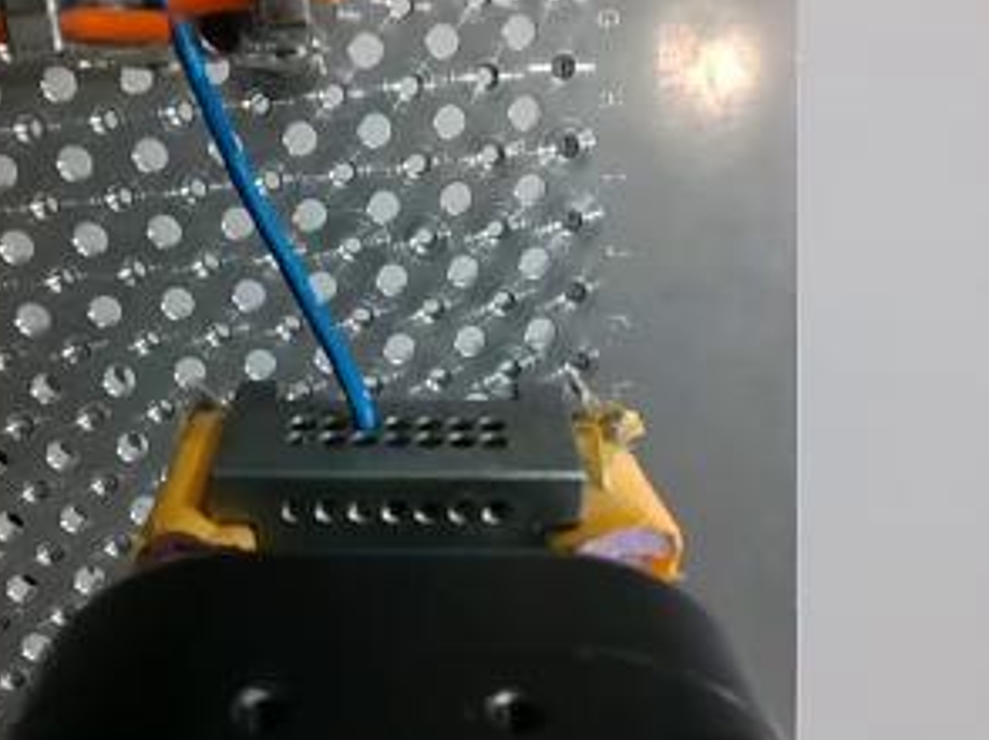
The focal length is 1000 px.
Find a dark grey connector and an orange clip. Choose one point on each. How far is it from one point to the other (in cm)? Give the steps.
Dark grey connector: pixel (391, 459), depth ~ 11.9 cm
Orange clip: pixel (139, 21), depth ~ 11.0 cm
Difference across the image ~ 5.6 cm
Depth difference = 11.9 - 11.0 = 0.9 cm
Straight-line distance = sqrt(difference across the image**2 + depth difference**2) = sqrt(5.6**2 + 0.9**2) = 5.7 cm
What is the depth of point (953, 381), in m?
0.301
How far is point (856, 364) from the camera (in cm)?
29.8
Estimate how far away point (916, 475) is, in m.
0.310
